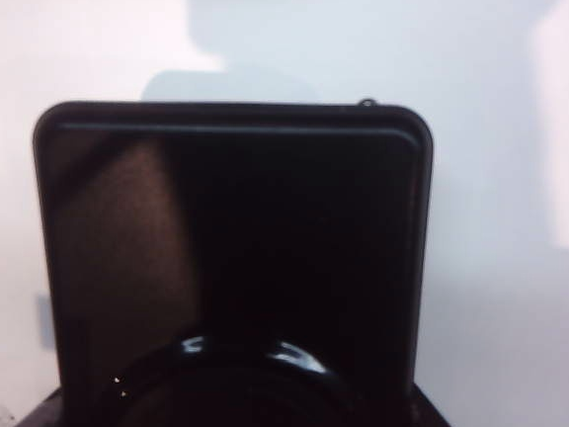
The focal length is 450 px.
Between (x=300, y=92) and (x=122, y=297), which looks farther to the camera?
(x=300, y=92)

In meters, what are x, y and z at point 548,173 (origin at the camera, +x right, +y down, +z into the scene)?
(0.062, -0.009, 0.107)

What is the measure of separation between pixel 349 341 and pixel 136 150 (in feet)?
0.162

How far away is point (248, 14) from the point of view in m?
0.109

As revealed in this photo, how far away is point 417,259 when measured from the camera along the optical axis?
3.08 inches

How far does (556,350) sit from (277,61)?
10.2 centimetres

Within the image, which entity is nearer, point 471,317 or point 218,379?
point 218,379

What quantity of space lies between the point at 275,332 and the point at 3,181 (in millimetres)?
100

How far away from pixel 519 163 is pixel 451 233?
23 mm

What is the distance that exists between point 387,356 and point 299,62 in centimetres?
7.0

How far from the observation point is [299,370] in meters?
0.079

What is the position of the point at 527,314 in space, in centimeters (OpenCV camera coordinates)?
(6.2, 2.6, 11.6)

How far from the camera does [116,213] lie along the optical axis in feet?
0.255

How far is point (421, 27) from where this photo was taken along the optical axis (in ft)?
0.339

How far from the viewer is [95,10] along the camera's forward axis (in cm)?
11.5

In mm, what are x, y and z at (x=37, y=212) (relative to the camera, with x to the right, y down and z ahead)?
(-73, 0, 132)

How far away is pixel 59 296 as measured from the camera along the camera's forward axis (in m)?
0.082

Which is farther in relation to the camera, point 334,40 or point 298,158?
point 334,40

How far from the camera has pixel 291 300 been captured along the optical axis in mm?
79

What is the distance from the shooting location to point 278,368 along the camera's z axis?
79mm

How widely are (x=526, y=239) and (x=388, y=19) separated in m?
0.063
